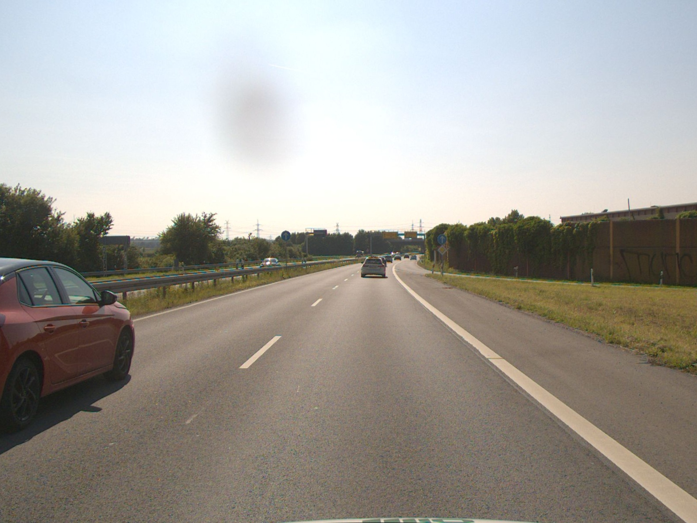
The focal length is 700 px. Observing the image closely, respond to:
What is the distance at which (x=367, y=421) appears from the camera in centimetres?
658

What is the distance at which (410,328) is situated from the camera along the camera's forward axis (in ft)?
49.8

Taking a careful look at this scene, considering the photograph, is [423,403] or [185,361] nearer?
[423,403]

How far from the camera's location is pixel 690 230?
4816 centimetres

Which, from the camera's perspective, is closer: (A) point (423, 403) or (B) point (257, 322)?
(A) point (423, 403)

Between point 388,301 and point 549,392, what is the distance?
16.1 meters

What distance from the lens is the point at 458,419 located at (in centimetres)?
670

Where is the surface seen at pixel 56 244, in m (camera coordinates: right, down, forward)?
(-28.99, -1.60, 71.45)

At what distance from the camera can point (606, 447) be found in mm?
5664

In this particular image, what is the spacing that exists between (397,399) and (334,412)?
87 cm

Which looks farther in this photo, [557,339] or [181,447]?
[557,339]

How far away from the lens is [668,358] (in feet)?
34.8

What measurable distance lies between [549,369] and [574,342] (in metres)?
3.46

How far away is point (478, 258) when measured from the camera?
74615 millimetres

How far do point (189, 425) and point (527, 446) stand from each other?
299cm

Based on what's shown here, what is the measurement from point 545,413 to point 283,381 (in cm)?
326

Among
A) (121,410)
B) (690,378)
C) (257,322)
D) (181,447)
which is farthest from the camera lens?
(257,322)

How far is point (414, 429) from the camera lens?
6.31m

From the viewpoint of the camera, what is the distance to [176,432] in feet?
20.6

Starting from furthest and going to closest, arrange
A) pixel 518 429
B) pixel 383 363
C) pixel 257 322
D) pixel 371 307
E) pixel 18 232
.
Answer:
1. pixel 18 232
2. pixel 371 307
3. pixel 257 322
4. pixel 383 363
5. pixel 518 429

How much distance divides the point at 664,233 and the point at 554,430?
48.5 metres

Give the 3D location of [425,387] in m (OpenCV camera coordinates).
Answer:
(0.91, 1.42, 8.31)

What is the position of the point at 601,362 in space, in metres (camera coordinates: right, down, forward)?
(3.74, 1.43, 10.26)
